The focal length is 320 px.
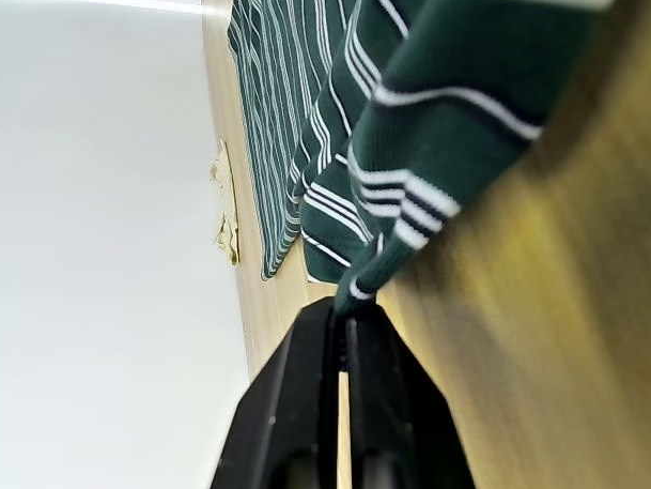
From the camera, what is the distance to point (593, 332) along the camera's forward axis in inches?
2.61

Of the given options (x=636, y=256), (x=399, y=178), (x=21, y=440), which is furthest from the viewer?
(x=21, y=440)

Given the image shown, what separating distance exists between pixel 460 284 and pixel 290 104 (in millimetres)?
164

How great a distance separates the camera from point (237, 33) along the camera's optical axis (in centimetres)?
36.1

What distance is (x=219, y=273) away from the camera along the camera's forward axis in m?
0.666

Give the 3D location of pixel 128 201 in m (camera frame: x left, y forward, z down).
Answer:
(0.383, 0.648, -0.082)

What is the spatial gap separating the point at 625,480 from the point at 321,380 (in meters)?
0.066

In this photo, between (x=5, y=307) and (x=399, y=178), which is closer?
(x=399, y=178)

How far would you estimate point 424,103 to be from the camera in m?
0.073

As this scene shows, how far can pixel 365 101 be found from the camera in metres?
0.114

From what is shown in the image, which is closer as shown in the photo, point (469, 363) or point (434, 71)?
point (434, 71)

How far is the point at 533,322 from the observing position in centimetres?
7.8

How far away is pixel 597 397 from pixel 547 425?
0.016 metres

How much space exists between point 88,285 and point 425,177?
2.208ft

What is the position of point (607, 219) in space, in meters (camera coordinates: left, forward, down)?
(-0.056, 0.063, -0.005)

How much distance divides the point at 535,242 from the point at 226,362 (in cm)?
63.6

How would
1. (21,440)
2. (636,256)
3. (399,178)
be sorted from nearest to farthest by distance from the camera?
(636,256) < (399,178) < (21,440)

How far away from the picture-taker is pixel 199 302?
2.088ft

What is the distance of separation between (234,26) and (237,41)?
0.014 m

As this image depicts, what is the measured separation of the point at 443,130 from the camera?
0.235ft

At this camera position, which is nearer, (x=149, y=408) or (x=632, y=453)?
(x=632, y=453)

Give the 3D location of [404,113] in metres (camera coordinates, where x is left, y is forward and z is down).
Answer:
(-0.018, 0.076, -0.030)

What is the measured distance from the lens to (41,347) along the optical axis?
0.517 meters
